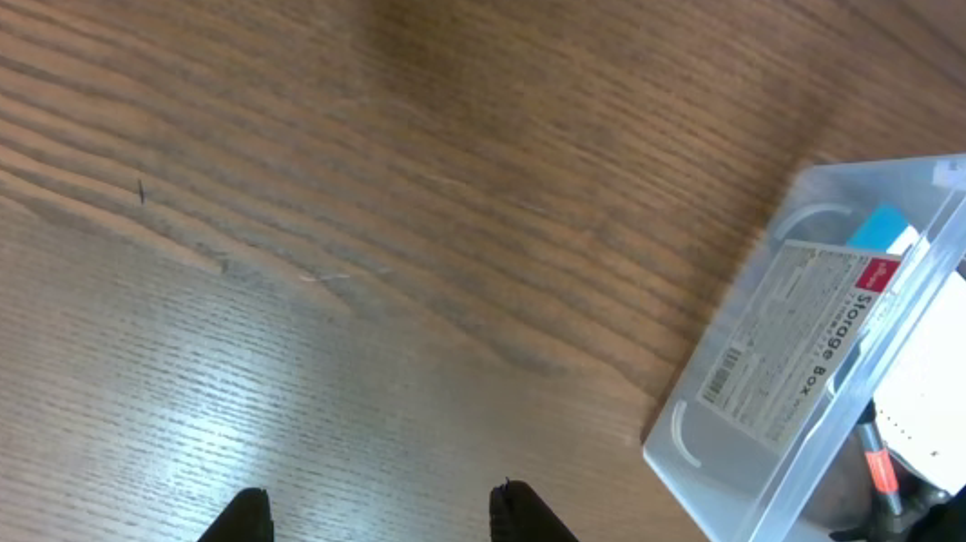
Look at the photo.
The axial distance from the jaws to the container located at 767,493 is 8.5 cm.
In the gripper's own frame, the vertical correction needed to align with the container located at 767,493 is 7.8 cm down.
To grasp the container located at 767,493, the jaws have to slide right.
